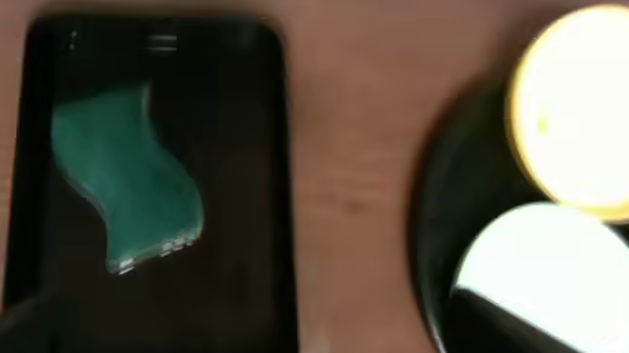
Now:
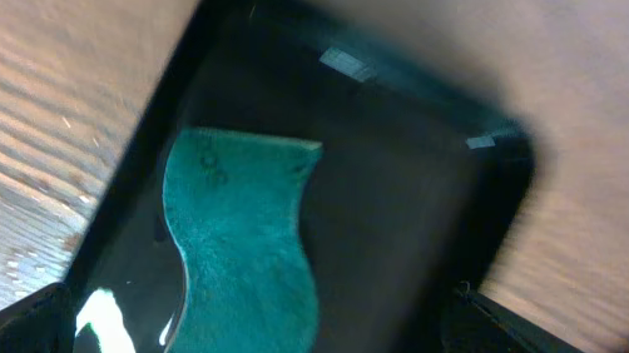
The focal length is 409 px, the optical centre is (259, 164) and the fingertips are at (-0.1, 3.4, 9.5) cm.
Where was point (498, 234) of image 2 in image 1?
[282, 85]
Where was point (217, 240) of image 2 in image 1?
[108, 171]
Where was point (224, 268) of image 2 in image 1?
[120, 187]
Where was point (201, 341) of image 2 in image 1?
[126, 241]
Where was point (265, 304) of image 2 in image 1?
[157, 198]
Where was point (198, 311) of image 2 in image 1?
[115, 222]
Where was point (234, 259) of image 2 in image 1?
[125, 178]
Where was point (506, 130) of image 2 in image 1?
[254, 26]
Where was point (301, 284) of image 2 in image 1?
[177, 174]
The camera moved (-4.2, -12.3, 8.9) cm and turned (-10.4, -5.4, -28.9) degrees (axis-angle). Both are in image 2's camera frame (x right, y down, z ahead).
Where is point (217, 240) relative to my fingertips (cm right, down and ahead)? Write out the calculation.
Same point in image 1: (108, 171)
Lens distortion: small
Corrected for the turn = (108, 171) rotated by (10.4, 5.4, 28.9) degrees = (179, 35)
Disparity in y = 35 - 240 = -205 px
Pixels from centre = 35 - 164 = -129 px
Depth = (focal length · move down - pixels from centre · move ahead) / disparity = (409 · (-12.3) - (-129) · 8.9) / (-205) = (-5030.7 - (-1148.1)) / (-205) = -3882.6 / (-205) = 18.9 cm
Right of the camera = (x - centre x) · depth / focal length = (217 - 259) · 18.9 / 409 = -1.9 cm
Down from the camera = (y - centre y) · depth / focal length = (240 - 164) · 18.9 / 409 = 3.5 cm
From the fingertips = (right, down, depth) - fingertips = (-1.9, 3.5, 18.9) - (-0.1, 3.4, 9.5) = (-1.8, 0.1, 9.4) cm
Is that point where the fingertips would close? no
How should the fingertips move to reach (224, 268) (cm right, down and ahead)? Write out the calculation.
Same point in image 1: (120, 187)
Lens distortion: small
Corrected for the turn = (120, 187) rotated by (10.4, 5.4, 28.9) degrees = (182, 55)
Disparity in y = 55 - 268 = -213 px
Pixels from centre = 55 - 164 = -109 px
Depth = (focal length · move down - pixels from centre · move ahead) / disparity = (409 · (-12.3) - (-109) · 8.9) / (-213) = (-5030.7 - (-970.1)) / (-213) = -4060.6 / (-213) = 19.1 cm
Right of the camera = (x - centre x) · depth / focal length = (224 - 259) · 19.1 / 409 = -1.6 cm
Down from the camera = (y - centre y) · depth / focal length = (268 - 164) · 19.1 / 409 = 4.9 cm
From the fingertips = (right, down, depth) - fingertips = (-1.6, 4.9, 19.1) - (-0.1, 3.4, 9.5) = (-1.5, 1.5, 9.6) cm
Is that point where the fingertips would close? no
